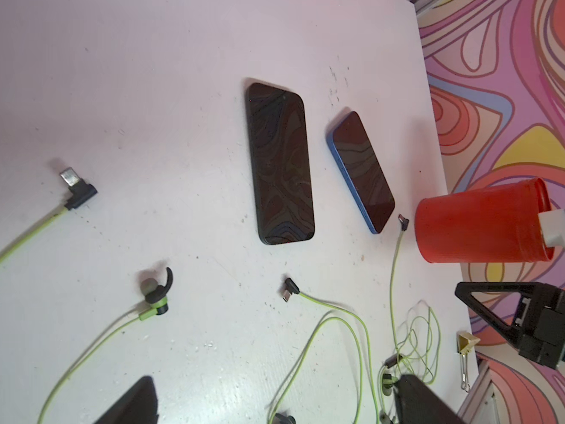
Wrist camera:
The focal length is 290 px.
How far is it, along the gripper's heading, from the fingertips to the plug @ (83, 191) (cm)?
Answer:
Looks like 11.2 cm.
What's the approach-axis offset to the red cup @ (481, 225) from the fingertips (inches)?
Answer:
The red cup @ (481, 225): 11.7 in.
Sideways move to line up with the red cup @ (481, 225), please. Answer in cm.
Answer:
Should be 28.7 cm right.
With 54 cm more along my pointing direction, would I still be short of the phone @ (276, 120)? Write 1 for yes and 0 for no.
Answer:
0
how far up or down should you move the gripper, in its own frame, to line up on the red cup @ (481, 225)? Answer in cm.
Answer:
Move the gripper 8.6 cm down.
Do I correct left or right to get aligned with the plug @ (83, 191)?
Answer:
I'd say left.
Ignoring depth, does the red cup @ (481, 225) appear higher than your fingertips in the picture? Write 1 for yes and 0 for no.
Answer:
1.
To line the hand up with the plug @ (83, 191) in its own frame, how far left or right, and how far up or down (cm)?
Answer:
You'd move 12.3 cm left and 2.7 cm up.
